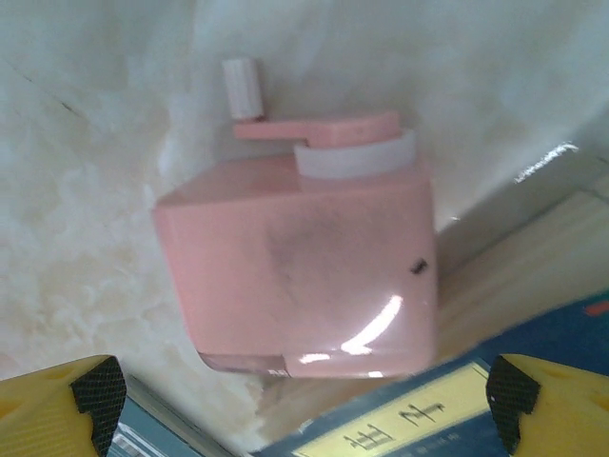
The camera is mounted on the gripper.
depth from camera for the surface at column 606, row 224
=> 117 millimeters.
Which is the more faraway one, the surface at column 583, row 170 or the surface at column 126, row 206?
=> The surface at column 126, row 206.
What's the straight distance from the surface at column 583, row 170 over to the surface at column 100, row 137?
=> 184 millimeters.
